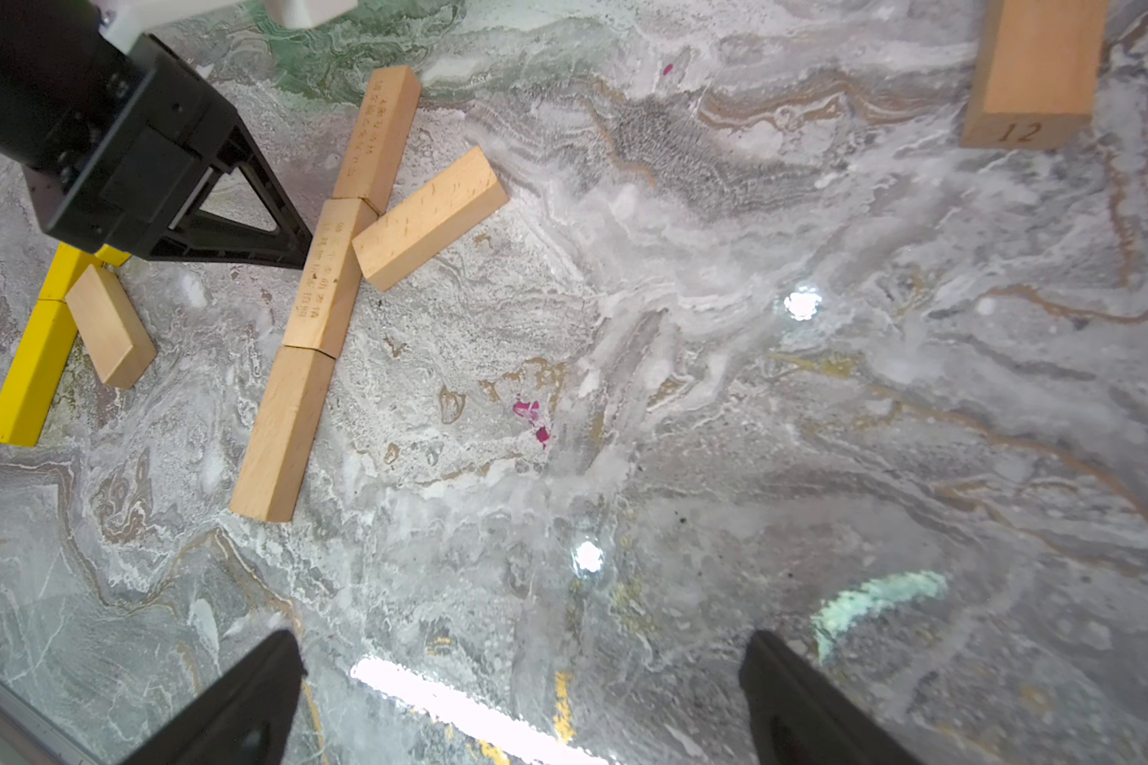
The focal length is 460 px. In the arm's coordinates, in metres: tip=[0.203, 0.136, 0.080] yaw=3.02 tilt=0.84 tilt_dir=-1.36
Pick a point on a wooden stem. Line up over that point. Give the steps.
Wooden stem: pixel (326, 282)
Going straight down, the gripper lands at: (587, 619)
Error right in the picture ≈ -0.119 m
Error up in the picture ≈ 0.138 m
Picture right, in the arm's axes = (cos(yaw), sin(yaw)) = (cos(3.02), sin(3.02)) = (-0.993, 0.121)
Picture up, in the arm's axes = (-sin(yaw), cos(yaw)) = (-0.121, -0.993)
Move = error right × picture right + error up × picture up = -0.119 × (-0.993, 0.121) + 0.138 × (-0.121, -0.993) = (0.101, -0.151) m
New position = tip + move = (0.203, 0.136) + (0.101, -0.151) = (0.304, -0.015) m
Distance to move = √(0.101² + (-0.151)²) = 0.182 m
Lined up before moving (within 0.02 m)? 0.182 ≥ 0.02, so no
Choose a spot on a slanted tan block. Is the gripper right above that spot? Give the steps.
Slanted tan block: pixel (431, 219)
Going straight down, the gripper lands at: (587, 619)
Error right in the picture ≈ -0.061 m
Error up in the picture ≈ 0.157 m
Picture right, in the arm's axes = (cos(yaw), sin(yaw)) = (cos(3.02), sin(3.02)) = (-0.993, 0.121)
Picture up, in the arm's axes = (-sin(yaw), cos(yaw)) = (-0.121, -0.993)
Move = error right × picture right + error up × picture up = -0.061 × (-0.993, 0.121) + 0.157 × (-0.121, -0.993) = (0.042, -0.163) m
New position = tip + move = (0.203, 0.136) + (0.042, -0.163) = (0.245, -0.027) m
Distance to move = √(0.042² + (-0.163)²) = 0.168 m
Lined up (within 0.02 m)? 0.168 ≥ 0.02, so no
